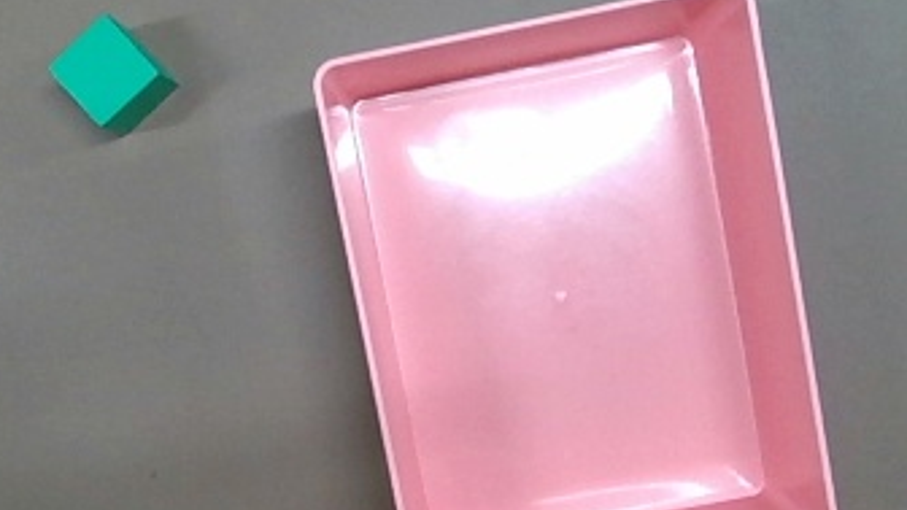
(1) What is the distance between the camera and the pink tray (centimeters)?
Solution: 66.3
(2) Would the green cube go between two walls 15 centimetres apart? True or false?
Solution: true
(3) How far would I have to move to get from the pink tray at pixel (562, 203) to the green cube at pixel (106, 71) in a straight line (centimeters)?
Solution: 29.0
